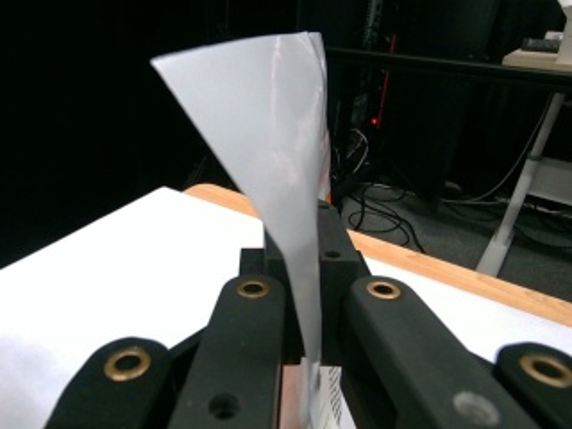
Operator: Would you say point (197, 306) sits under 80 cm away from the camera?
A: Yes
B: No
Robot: A
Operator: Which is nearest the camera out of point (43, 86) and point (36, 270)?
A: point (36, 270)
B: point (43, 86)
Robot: A
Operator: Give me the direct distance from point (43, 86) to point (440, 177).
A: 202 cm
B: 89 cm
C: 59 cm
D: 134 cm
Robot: D
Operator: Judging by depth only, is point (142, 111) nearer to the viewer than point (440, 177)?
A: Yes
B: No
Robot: A
